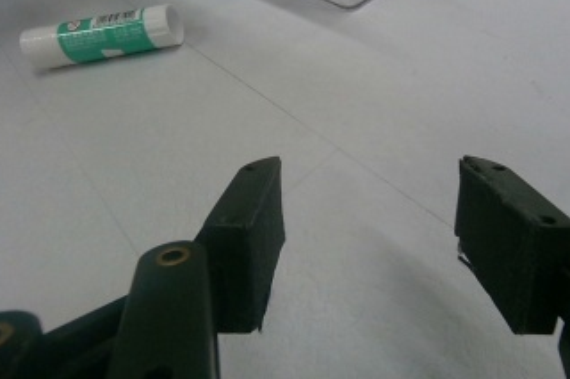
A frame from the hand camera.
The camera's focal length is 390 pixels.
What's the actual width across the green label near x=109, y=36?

About 0.9 inches.

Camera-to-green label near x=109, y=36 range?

About 9.4 inches.

